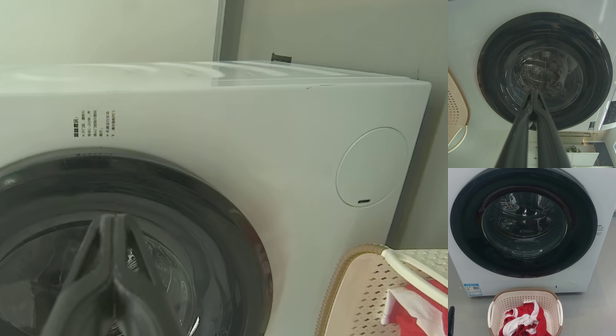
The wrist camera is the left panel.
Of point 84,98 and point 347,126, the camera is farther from point 347,126.
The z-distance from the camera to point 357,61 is 70.3 cm.
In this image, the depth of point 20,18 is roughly 84.4 cm.
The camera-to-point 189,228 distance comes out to 45.7 cm.
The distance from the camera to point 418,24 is 60.5 cm.
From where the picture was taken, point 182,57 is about 102.5 cm away.
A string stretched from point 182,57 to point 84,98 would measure 67.8 cm.
